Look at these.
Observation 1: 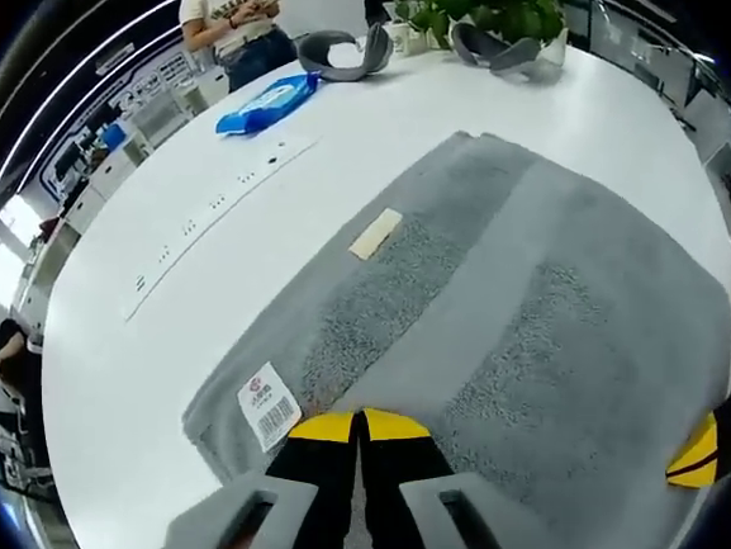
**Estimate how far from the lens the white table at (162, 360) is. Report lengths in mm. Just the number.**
164

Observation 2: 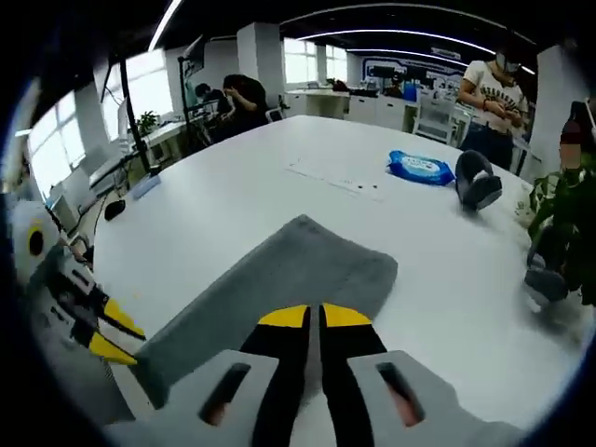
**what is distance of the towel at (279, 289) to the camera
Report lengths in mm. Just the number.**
221

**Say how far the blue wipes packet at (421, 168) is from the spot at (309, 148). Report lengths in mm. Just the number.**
346

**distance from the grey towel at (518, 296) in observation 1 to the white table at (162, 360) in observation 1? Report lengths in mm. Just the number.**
259

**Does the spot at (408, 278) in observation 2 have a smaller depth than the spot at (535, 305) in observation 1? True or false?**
False.

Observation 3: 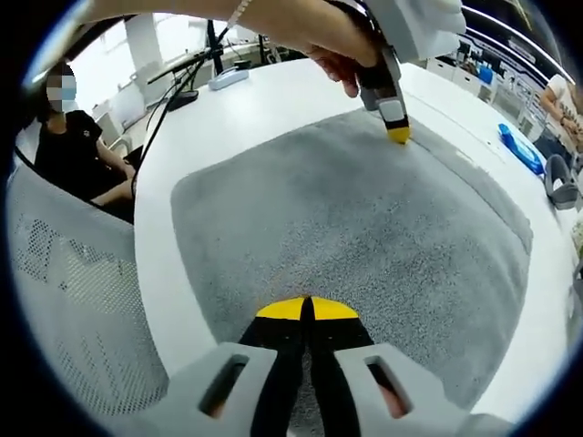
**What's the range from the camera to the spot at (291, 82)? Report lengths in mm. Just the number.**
376

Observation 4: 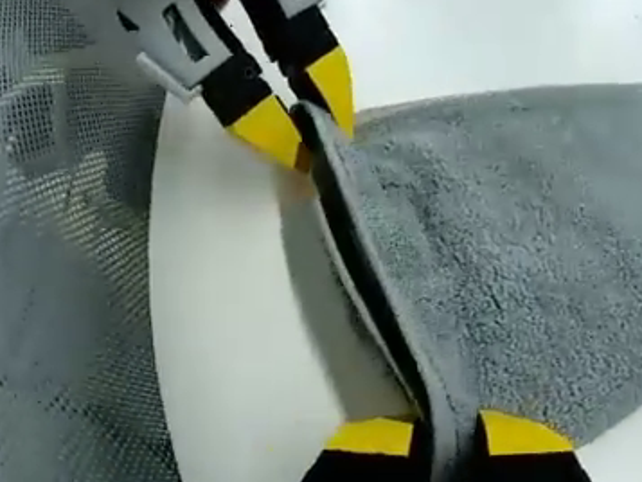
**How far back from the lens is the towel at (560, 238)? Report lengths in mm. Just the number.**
145

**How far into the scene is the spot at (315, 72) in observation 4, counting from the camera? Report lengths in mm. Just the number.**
155

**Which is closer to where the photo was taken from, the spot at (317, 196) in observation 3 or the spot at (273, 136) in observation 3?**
spot at (317, 196) in observation 3

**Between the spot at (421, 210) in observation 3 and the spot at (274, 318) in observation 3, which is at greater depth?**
spot at (421, 210) in observation 3

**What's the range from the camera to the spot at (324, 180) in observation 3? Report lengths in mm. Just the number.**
180

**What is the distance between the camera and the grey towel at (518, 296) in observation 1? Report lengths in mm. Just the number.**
133

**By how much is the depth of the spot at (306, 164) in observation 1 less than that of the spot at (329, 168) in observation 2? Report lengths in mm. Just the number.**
241

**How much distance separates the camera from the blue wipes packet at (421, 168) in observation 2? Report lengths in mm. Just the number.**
428

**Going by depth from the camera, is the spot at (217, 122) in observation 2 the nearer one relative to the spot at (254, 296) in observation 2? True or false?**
False.

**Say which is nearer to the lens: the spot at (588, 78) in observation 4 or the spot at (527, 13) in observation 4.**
spot at (588, 78) in observation 4

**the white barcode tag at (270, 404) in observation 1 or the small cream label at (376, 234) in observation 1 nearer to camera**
white barcode tag

